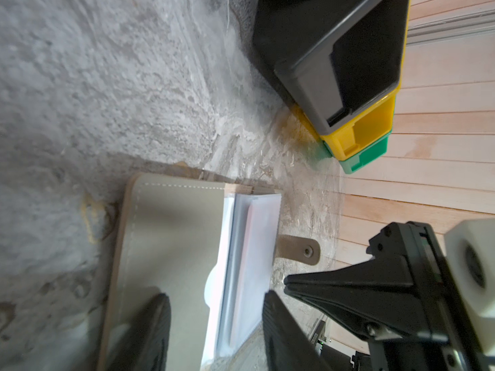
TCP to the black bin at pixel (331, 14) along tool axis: 0.071 m
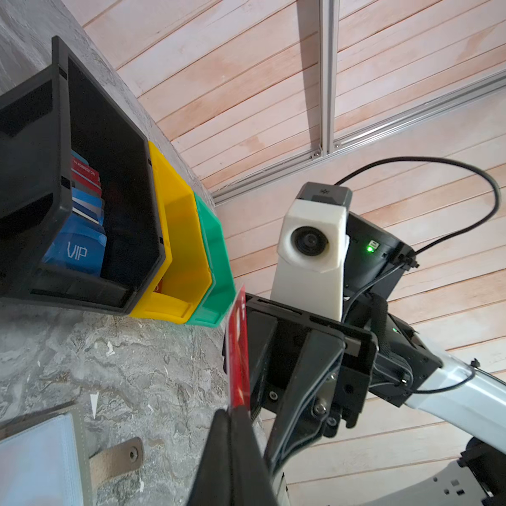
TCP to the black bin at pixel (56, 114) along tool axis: 0.153 m
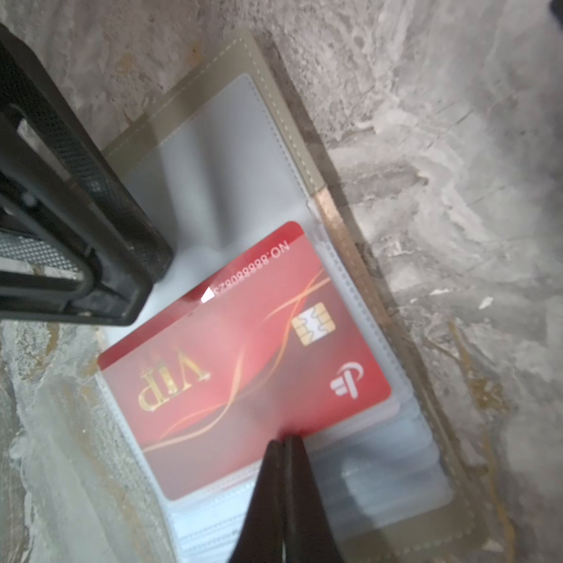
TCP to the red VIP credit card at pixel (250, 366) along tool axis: 0.014 m
